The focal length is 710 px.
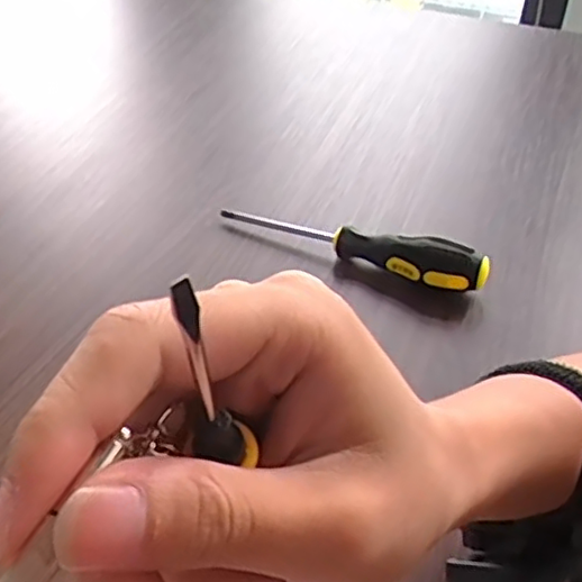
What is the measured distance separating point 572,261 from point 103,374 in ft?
1.531

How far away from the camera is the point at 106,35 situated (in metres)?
1.841

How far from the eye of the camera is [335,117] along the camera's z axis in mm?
666

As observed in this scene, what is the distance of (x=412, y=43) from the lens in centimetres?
76.3

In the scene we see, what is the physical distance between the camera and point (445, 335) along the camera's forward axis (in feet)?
1.519

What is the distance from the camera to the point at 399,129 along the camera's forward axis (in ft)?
2.138

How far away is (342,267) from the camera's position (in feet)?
1.663

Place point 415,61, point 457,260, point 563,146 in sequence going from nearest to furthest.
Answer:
point 457,260
point 563,146
point 415,61

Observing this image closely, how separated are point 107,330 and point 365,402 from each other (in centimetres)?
5.7

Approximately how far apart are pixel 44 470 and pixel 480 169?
0.529m

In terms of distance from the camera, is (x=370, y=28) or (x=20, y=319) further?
(x=370, y=28)

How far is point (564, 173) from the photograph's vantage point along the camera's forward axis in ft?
1.950

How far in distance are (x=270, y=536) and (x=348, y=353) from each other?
0.041 meters

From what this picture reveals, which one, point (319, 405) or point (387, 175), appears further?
point (387, 175)

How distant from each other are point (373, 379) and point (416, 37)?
694 mm

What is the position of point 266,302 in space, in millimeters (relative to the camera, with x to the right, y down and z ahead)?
(-5, 2, 143)

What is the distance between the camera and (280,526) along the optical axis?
5.18 inches

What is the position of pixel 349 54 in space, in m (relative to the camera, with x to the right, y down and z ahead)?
(0.064, -0.255, 0.771)

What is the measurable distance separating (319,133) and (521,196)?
0.188 m

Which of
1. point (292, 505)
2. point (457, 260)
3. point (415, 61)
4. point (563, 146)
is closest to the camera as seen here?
point (292, 505)

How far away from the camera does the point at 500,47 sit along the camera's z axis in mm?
739

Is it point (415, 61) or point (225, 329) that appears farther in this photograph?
point (415, 61)

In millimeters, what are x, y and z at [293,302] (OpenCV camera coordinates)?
(1, 2, 147)
